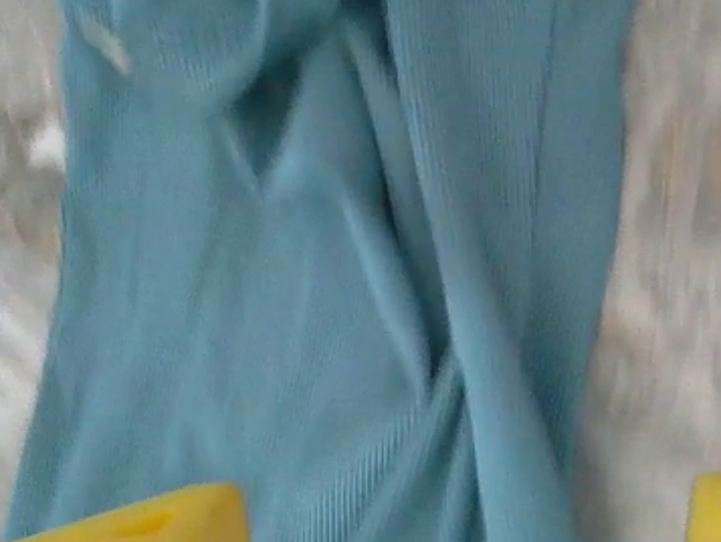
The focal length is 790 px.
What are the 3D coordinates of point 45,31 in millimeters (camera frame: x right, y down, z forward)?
(-117, -90, 306)

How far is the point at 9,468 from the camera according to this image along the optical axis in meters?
0.300

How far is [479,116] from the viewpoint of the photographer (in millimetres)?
215

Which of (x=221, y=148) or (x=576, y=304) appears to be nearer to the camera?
(x=576, y=304)

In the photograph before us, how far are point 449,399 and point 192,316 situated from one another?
0.310 feet

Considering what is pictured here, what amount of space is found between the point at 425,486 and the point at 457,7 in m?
0.134

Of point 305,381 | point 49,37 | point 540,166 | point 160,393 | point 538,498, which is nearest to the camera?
point 538,498

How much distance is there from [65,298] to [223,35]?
11.2 centimetres

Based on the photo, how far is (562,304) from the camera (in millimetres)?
211

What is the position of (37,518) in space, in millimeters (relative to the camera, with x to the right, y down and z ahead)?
(-107, 82, 284)

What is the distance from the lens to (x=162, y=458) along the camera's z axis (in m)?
0.268

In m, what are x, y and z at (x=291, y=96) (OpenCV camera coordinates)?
(-0.021, -0.054, 0.242)

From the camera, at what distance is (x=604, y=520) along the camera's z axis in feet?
0.671

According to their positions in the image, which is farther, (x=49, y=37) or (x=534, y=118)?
(x=49, y=37)

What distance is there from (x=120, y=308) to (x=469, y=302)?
132 millimetres

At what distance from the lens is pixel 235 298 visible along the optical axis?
260 mm

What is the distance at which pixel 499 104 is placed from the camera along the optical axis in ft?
0.704

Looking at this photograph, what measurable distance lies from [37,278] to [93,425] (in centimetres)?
5.9

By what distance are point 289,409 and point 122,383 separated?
2.55 inches

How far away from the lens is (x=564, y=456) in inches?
8.19

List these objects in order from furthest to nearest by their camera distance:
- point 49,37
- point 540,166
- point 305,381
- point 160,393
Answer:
1. point 49,37
2. point 160,393
3. point 305,381
4. point 540,166

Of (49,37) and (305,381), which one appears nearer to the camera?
(305,381)

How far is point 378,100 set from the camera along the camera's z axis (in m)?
0.225
